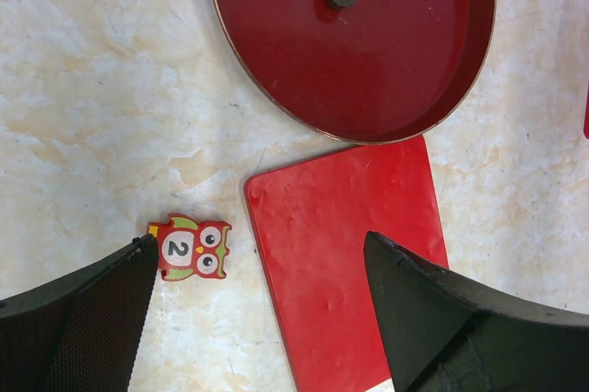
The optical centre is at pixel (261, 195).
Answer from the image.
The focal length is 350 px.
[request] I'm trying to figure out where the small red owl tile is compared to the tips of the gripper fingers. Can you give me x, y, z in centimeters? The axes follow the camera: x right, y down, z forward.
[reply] (-5.6, 2.7, 14.5)
